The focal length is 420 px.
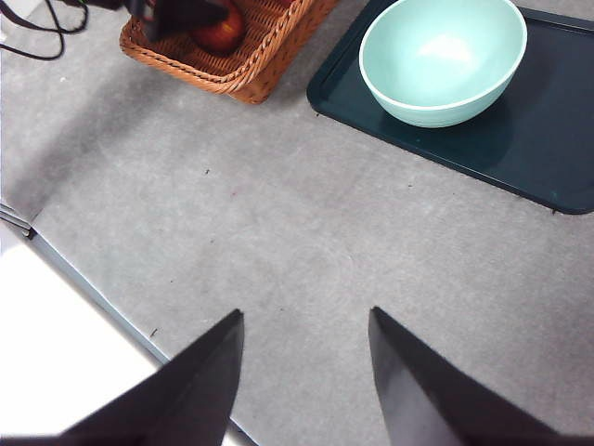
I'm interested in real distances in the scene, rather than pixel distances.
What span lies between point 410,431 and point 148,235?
1.189 feet

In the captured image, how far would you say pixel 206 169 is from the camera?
41.6 cm

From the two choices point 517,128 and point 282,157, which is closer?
point 517,128

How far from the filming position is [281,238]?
358mm

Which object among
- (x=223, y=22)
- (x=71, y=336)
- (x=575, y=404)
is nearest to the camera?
(x=575, y=404)

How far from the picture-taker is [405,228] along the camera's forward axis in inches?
12.94

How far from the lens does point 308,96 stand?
40.7 centimetres

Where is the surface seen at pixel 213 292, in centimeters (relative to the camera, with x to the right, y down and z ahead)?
(-7.7, 6.0, 35.8)

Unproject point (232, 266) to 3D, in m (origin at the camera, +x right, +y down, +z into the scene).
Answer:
(-0.062, 0.039, 0.362)

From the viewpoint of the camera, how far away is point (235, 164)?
16.02 inches

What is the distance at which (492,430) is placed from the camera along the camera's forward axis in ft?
0.218

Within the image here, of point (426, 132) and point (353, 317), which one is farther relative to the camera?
point (426, 132)

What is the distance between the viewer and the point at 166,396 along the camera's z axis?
3.04 inches

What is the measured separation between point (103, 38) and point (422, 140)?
1.511 feet

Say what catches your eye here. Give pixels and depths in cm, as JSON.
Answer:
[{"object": "bare grey worktop", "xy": [278, 242], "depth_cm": 35.7}, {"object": "teal bowl", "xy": [443, 58], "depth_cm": 36.7}]

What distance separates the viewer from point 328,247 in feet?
1.119

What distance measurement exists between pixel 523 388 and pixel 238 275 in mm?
223

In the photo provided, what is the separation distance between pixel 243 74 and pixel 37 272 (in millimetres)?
292
